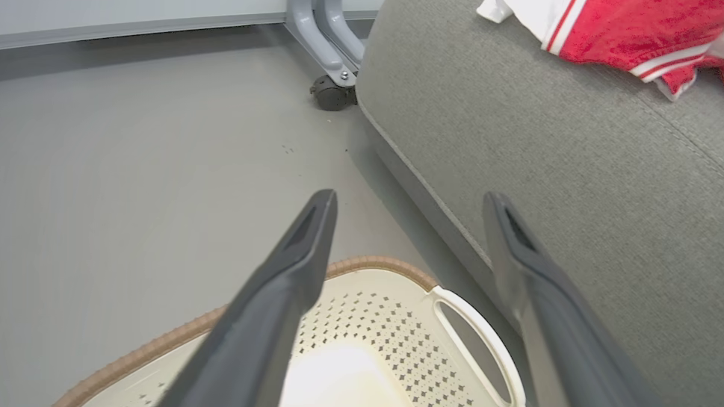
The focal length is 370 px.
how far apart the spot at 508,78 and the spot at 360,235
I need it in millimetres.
~287 millimetres.
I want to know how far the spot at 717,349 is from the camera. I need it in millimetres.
~233 millimetres.
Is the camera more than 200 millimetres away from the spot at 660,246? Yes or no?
Yes.
